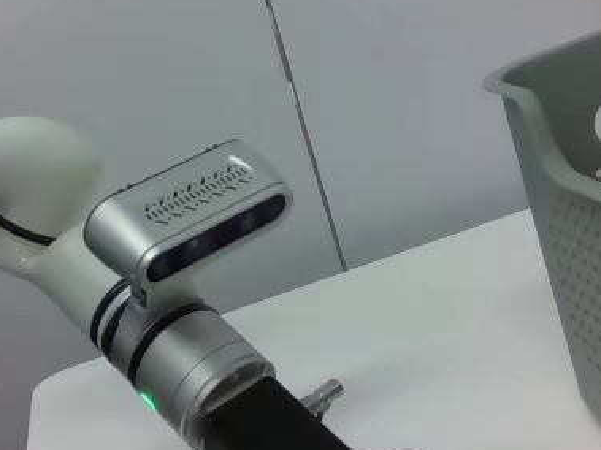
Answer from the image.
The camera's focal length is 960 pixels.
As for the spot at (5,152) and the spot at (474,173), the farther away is the spot at (474,173).
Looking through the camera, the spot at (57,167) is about 566 millimetres away.
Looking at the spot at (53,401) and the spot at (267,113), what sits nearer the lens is the spot at (53,401).
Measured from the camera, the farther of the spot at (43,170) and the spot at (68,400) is the spot at (68,400).
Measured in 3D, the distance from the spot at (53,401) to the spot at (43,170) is 263 millimetres.
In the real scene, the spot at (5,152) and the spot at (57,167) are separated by 32 millimetres, point to point.
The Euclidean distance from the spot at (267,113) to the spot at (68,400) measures 310 millimetres.
